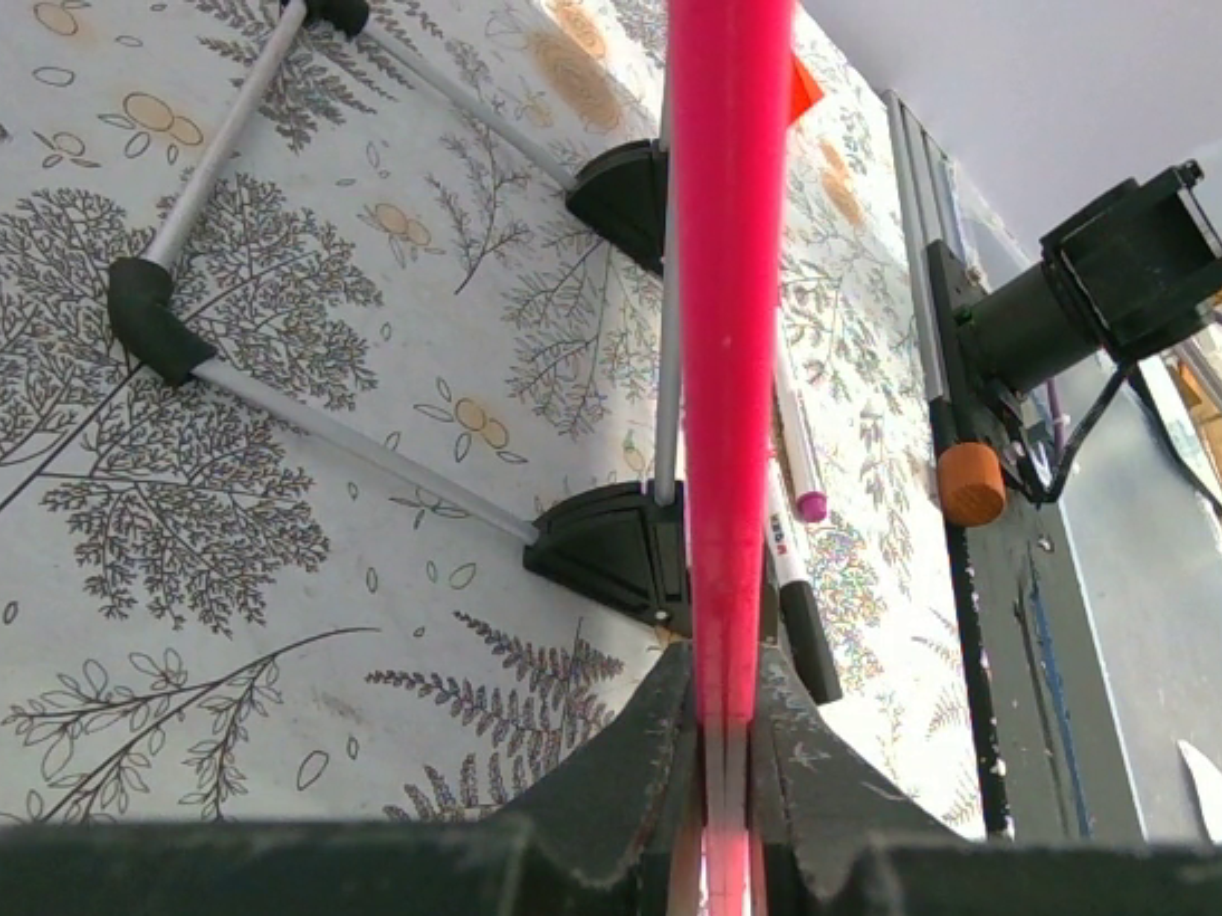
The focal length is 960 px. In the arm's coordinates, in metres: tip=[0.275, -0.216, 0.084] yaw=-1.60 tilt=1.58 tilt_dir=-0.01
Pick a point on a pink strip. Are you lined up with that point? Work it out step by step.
Pink strip: pixel (736, 258)
Where the gripper would land if lowered straight down: (452, 822)
Error right in the picture ~ -0.065 m, after correcting for the viewing angle (in raw pixels, the point is right of the landing spot)
Error up in the picture ~ -0.035 m, after correcting for the viewing angle (in raw pixels, the point is above the landing spot)
Picture right, in the arm's axes = (cos(yaw), sin(yaw)) = (cos(-1.60), sin(-1.60)) = (-0.029, -1.000)
Picture up, in the arm's axes = (-sin(yaw), cos(yaw)) = (1.000, -0.029)
Move = error right * picture right + error up * picture up = -0.065 * (-0.029, -1.000) + (-0.035) * (1.000, -0.029) = (-0.033, 0.066) m
Target = tip + move = (0.275, -0.216) + (-0.033, 0.066) = (0.242, -0.150) m
Length of the move = sqrt((-0.033)**2 + 0.066**2) = 0.074 m
Lined up (within 0.02 m)? 0.074 >= 0.02, so no
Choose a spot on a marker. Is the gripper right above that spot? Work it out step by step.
Marker: pixel (800, 459)
Where the gripper would land if lowered straight down: (452, 822)
Error right in the picture ~ 0.106 m
Error up in the picture ~ 0.177 m
Picture right, in the arm's axes = (cos(yaw), sin(yaw)) = (cos(-1.60), sin(-1.60)) = (-0.029, -1.000)
Picture up, in the arm's axes = (-sin(yaw), cos(yaw)) = (1.000, -0.029)
Move = error right * picture right + error up * picture up = 0.106 * (-0.029, -1.000) + 0.177 * (1.000, -0.029) = (0.174, -0.111) m
Target = tip + move = (0.275, -0.216) + (0.174, -0.111) = (0.449, -0.327) m
Length of the move = sqrt(0.174**2 + (-0.111)**2) = 0.206 m
Lined up (within 0.02 m)? 0.206 >= 0.02, so no
